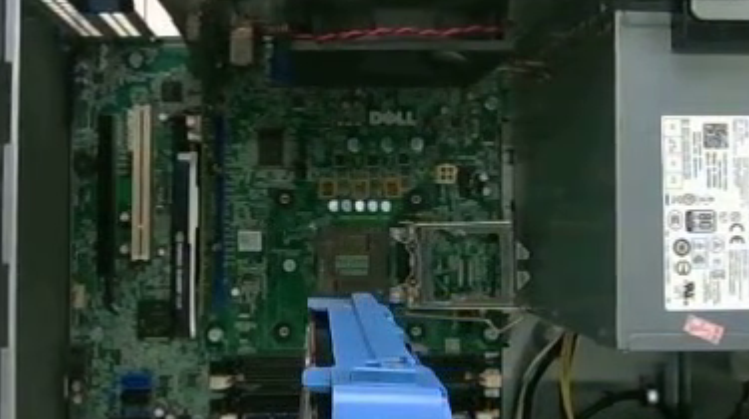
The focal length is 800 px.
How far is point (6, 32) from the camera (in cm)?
29.6
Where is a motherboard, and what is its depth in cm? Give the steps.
Pixel: (240, 194)
Endpoints: (72, 255), (520, 255)
Apparent size = 520 - 72 = 448 px
True size: about 24.8 cm
Depth = focal length * true size / apparent size = 800 * 24.8 / 448 = 44.3 cm
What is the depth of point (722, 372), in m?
0.41
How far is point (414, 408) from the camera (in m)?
0.12
